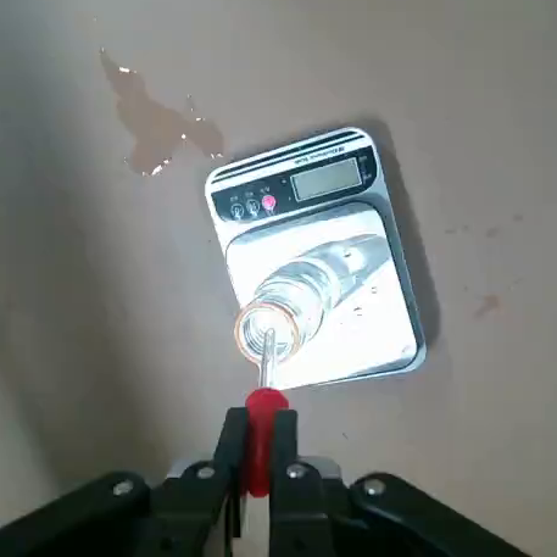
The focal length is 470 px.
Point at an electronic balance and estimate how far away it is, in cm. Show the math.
Pixel: (319, 256)
Opposite edges: (285, 146), (340, 380)
Apparent size = √((340 - 285)² + (380 - 146)²) = 240 px
Real size ≈ 20.0 cm
Depth = focal length · real size / apparent size = 470 · 20.0 / 240 = 39.2 cm
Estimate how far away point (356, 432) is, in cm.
44.3
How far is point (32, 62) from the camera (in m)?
0.44
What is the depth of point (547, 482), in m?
0.41
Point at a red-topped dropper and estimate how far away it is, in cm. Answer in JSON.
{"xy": [265, 405], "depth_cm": 15.1}
